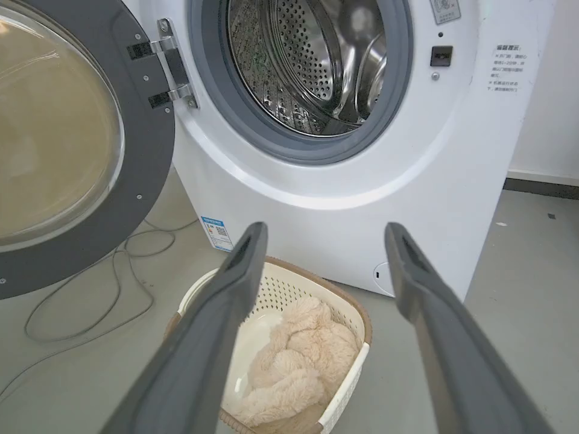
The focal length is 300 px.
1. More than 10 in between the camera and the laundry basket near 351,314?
Yes
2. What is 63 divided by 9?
It's 7.
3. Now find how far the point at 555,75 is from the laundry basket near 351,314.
28.6 in
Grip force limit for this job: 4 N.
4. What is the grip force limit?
The grip force limit is 4 N.
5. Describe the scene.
A white front-loading washing machine stands on a grey floor with its round door swung open to the left. In front of it is a light-coloured basket with a fluffy, cream-pink cloth inside. Two dark gripper fingers reach in from the bottom, and a thin grey cable or hose lies on the floor at the left.
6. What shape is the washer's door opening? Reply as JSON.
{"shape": "round"}
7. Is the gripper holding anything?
No, the gripper's jaws are open and not holding anything.
